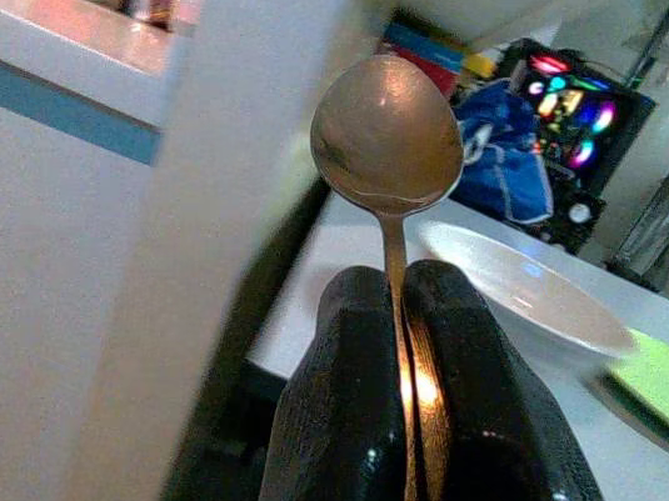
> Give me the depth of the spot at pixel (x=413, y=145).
About 12.7 centimeters.
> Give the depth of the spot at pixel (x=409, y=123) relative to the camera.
About 12.7 centimeters.
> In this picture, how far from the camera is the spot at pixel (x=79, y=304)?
About 44.8 centimeters.
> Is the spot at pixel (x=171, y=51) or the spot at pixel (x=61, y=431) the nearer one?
The spot at pixel (x=171, y=51).
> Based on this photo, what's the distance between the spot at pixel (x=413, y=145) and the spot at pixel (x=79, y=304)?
About 40.9 centimeters.
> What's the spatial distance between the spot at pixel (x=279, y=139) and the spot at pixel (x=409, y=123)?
About 25.7 centimeters.
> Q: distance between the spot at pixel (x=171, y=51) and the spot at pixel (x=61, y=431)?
About 38.1 centimeters.
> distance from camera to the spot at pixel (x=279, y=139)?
About 37.3 centimeters.
